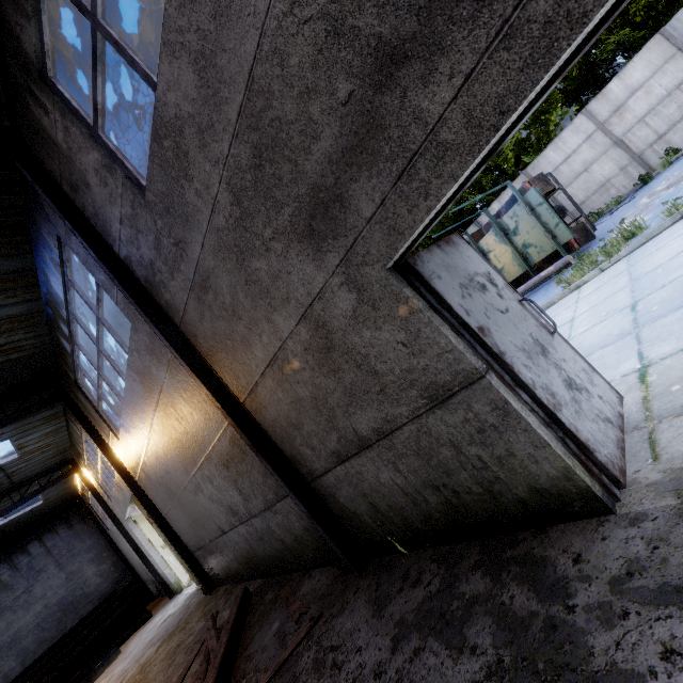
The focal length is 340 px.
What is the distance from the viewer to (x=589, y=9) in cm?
140

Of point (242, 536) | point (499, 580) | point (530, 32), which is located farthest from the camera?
point (242, 536)

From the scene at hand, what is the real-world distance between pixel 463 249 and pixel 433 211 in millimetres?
1236

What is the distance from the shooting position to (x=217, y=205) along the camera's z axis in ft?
10.4

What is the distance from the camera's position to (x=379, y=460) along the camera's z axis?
11.0 feet

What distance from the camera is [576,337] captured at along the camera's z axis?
17.9 ft

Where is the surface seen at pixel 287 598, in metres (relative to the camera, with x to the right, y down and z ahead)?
(-0.79, 3.76, 5.00)

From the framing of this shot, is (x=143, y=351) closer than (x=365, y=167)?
No

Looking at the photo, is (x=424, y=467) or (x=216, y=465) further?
(x=216, y=465)

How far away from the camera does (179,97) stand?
9.46ft

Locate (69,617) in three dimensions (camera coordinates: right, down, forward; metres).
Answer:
(-14.79, 15.02, 18.59)

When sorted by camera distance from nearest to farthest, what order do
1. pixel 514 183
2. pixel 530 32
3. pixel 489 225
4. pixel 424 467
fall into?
pixel 530 32 < pixel 424 467 < pixel 489 225 < pixel 514 183

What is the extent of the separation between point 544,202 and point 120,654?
71.8 feet

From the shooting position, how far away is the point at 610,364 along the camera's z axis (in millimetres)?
3992

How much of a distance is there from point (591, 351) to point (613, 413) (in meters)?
2.18

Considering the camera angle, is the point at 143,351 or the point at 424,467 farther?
the point at 143,351

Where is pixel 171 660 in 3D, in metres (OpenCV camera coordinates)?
(-3.54, 6.62, 7.10)

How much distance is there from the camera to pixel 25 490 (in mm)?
15727

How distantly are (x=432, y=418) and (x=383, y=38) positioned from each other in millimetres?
2486

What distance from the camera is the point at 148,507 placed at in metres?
9.92

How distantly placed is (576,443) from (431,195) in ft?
6.40

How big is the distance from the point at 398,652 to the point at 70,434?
51.7 feet

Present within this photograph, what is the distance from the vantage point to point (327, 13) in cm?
197
